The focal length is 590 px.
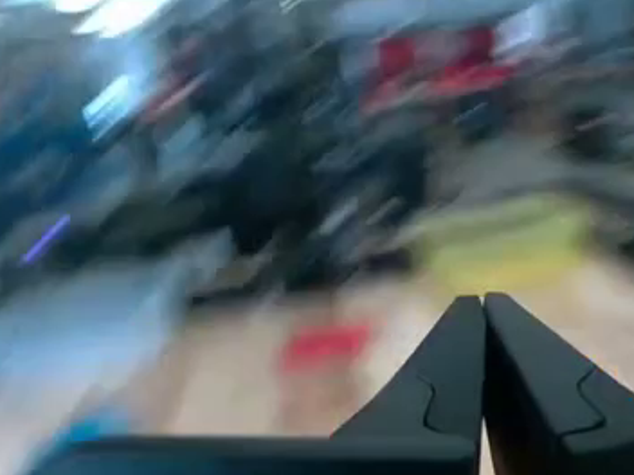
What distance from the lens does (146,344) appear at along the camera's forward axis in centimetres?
70.0

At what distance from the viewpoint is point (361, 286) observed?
0.788 m

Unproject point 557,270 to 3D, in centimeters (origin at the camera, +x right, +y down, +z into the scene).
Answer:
(28.8, 4.1, 67.0)

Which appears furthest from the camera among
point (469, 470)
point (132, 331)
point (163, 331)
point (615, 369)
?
point (163, 331)

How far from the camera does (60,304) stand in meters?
0.786

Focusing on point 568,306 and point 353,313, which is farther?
point 353,313

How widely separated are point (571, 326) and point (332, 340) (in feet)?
0.821

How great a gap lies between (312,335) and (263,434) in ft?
0.553

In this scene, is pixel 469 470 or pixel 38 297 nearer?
pixel 469 470

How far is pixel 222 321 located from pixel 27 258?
9.97 inches

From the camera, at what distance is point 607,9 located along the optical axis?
9.888ft

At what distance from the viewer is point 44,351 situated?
2.146 feet

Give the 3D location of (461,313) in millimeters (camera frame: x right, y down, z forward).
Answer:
(24, 13, 95)

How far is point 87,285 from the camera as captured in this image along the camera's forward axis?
0.806 metres

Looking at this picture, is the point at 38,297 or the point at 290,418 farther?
the point at 38,297

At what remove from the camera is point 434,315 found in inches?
25.22

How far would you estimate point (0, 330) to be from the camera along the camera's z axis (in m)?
0.766

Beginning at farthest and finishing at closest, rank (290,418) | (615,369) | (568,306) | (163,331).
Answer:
(163,331) > (568,306) > (290,418) > (615,369)

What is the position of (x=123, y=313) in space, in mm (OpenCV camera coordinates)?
(-227, 92, 764)

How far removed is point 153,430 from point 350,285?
318mm

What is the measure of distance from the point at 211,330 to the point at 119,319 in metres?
0.107

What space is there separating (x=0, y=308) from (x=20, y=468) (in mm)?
303

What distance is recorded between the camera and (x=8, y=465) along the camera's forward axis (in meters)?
0.555
